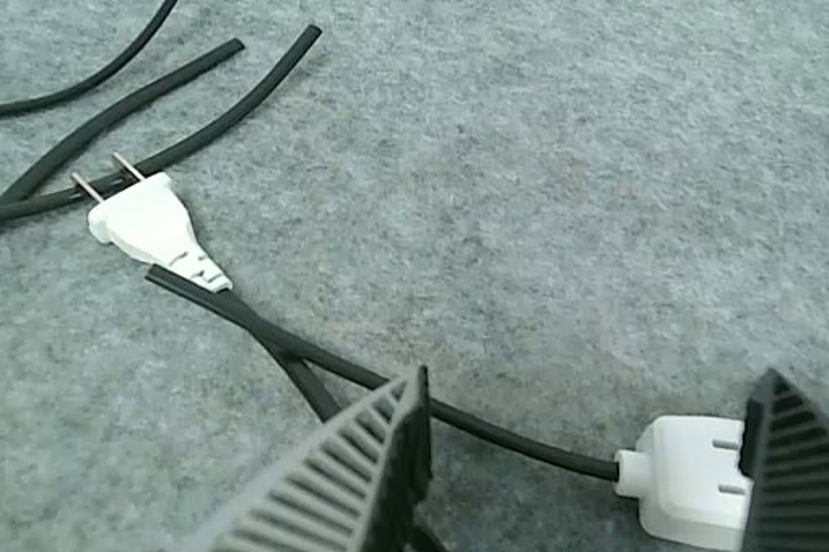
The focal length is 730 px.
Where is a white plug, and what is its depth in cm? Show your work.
Location: (688, 484)
Opposite edges: (679, 541), (685, 416)
Size in pixels = sqrt((685 - 679)^2 + (541 - 416)^2) = 125 px
True size ≈ 2.8 cm
Depth = focal length * true size / size in pixels = 730 * 2.8 / 125 = 16.4 cm
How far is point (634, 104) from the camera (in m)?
0.247
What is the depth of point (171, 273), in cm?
17.3
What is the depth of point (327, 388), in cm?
17.0
